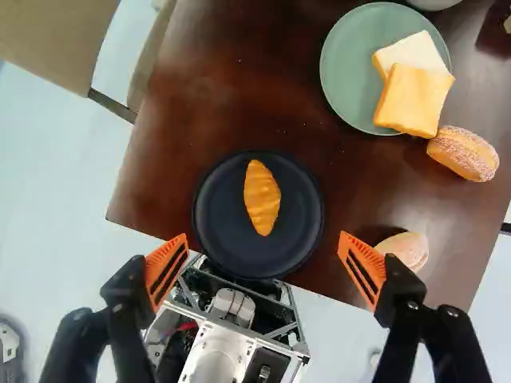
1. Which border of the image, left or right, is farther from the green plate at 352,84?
Left
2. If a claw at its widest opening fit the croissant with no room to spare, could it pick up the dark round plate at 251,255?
No
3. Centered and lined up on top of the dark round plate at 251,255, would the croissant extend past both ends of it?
No
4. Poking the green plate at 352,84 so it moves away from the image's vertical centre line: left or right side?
Left
